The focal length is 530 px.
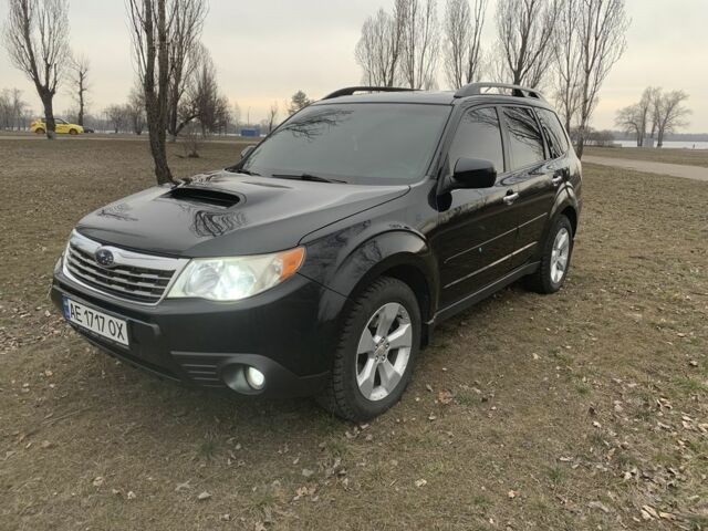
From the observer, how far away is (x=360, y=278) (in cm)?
251

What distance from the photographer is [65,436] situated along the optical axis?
2.74 meters

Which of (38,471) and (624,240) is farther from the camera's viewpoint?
(624,240)

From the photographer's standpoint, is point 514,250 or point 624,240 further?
point 624,240

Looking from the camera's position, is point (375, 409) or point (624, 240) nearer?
point (375, 409)

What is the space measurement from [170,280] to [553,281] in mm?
3806

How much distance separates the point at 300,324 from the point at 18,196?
951 cm

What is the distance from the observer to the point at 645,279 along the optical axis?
18.5 feet

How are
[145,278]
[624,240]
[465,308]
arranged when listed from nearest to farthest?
[145,278] < [465,308] < [624,240]

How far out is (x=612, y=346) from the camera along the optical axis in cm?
391

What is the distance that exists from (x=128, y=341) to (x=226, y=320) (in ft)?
1.75

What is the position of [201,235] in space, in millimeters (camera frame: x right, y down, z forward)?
(-677, -135, 2357)

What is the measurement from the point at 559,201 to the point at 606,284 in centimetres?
130

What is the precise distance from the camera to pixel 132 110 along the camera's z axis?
216 ft

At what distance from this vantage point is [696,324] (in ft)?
14.3

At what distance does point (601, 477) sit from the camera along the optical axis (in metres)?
2.51

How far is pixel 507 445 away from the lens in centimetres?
273

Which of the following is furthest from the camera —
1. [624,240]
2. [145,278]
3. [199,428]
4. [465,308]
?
[624,240]

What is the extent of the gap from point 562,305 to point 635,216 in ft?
20.0

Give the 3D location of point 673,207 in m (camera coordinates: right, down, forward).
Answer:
(6.43, -1.17, 10.67)

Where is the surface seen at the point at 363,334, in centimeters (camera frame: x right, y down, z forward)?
(5, 35, 265)

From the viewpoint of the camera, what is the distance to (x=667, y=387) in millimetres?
3330

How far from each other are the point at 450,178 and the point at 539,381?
1.42 m
